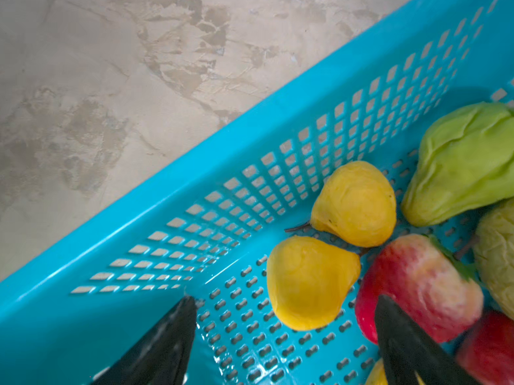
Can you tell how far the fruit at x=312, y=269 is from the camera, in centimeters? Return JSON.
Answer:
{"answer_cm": 13.1}
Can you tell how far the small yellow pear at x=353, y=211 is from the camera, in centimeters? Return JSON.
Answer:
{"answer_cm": 13.6}
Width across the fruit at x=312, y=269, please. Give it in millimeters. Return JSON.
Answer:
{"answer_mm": 50}
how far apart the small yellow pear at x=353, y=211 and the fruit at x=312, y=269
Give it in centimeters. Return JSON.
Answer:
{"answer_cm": 4.1}
